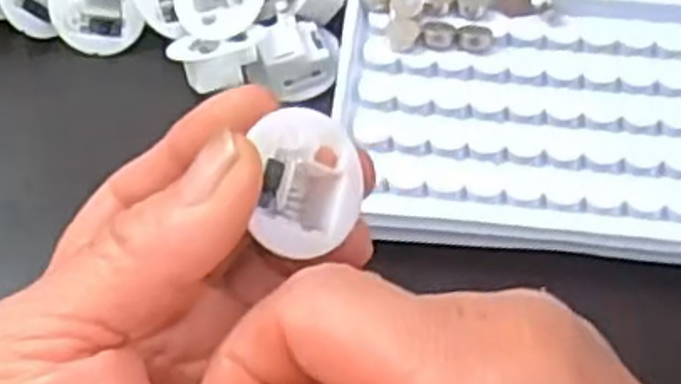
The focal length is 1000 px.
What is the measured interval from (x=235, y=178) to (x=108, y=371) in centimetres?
4.7

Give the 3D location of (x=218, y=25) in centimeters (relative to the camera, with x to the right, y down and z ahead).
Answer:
(-4.0, -5.5, 32.8)

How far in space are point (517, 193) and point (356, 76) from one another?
0.065 meters

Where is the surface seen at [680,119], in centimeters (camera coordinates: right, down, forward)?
(10.4, -2.2, 30.8)

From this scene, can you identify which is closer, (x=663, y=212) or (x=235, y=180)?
(x=235, y=180)

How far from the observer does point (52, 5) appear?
33.6 cm

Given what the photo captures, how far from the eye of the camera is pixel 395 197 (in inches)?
11.63

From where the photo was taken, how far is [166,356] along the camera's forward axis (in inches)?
9.52

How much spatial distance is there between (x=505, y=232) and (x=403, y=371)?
0.123 metres

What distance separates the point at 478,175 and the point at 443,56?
46 mm

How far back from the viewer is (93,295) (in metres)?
0.201

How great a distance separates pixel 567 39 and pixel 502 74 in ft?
0.087

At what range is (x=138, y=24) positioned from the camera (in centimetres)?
33.6

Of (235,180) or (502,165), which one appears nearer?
(235,180)

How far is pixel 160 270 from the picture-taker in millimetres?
203

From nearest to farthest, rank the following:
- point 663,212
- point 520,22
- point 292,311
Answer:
point 292,311, point 663,212, point 520,22

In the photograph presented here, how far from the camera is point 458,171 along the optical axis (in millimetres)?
300

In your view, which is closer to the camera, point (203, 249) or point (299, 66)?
point (203, 249)

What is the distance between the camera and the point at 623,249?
293 millimetres

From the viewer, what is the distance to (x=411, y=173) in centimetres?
30.0

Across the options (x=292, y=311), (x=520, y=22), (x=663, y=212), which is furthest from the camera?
(x=520, y=22)

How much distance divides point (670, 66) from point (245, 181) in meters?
0.173

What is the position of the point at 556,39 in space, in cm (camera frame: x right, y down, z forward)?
(7.0, -5.0, 32.6)
